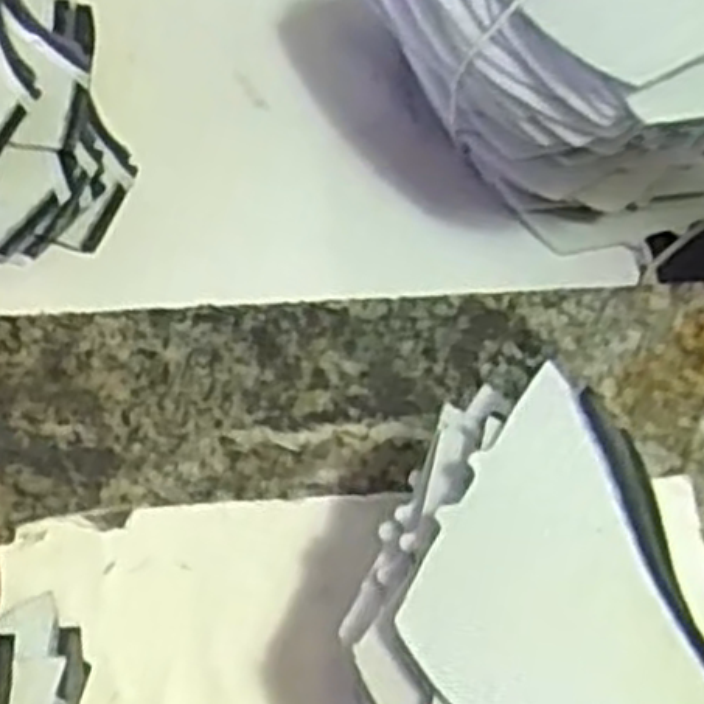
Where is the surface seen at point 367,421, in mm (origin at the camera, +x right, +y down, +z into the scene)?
(3, 18, 284)

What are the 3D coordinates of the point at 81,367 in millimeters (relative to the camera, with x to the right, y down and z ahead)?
(-68, 4, 276)

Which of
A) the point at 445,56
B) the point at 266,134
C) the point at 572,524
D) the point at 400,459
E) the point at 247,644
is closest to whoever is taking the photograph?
the point at 572,524

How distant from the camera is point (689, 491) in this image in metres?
0.292

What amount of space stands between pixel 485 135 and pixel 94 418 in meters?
0.138

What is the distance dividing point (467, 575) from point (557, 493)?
27mm

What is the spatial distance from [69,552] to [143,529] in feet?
0.061

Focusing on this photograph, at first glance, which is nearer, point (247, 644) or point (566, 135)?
point (247, 644)

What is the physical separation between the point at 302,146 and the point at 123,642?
175 mm

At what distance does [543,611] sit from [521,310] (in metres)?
0.107

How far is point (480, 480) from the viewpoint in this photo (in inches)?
9.06

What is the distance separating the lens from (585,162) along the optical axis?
1.099 ft

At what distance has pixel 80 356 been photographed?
0.277 m

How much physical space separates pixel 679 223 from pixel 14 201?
20.1 centimetres

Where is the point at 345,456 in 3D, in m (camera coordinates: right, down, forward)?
(-0.002, 0.026, 0.279)

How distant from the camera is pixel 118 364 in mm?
278

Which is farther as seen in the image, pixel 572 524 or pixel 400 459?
pixel 400 459

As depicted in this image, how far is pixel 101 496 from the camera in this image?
26.2cm

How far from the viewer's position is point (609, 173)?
34.3 cm

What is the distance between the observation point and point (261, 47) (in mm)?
370

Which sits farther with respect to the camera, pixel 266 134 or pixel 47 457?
pixel 266 134

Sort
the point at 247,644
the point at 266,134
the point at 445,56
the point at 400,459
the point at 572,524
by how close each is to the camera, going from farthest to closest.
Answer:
the point at 266,134 > the point at 445,56 > the point at 400,459 > the point at 247,644 > the point at 572,524

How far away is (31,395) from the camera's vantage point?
0.270m
